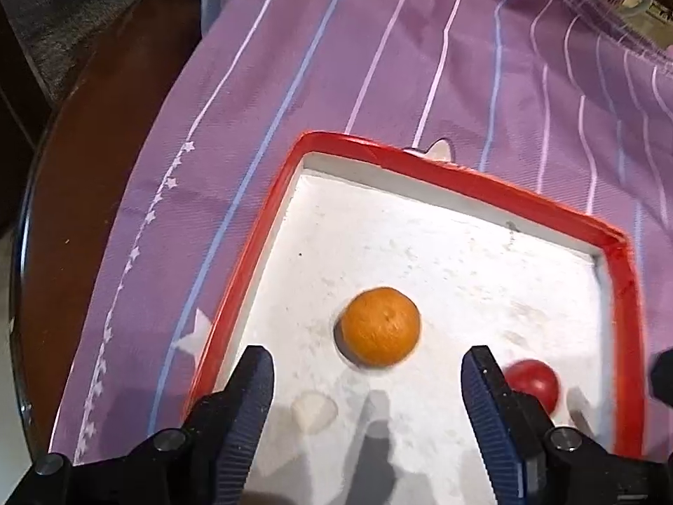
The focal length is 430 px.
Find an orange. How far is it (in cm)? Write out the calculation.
Position in the image: (379, 326)
Edges: (353, 354), (408, 298)
Size in pixels = √((408 − 353)² + (354 − 298)²) = 78 px
Actual size ≈ 3.3 cm
Distance = focal length × actual size ÷ size in pixels = 430 × 3.3 ÷ 78 = 18.2 cm
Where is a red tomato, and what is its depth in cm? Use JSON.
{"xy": [531, 376], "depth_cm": 17.3}
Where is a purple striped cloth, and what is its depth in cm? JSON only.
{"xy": [395, 34], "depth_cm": 26.5}
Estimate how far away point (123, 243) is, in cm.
20.2
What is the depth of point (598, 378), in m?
0.209
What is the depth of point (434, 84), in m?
0.264
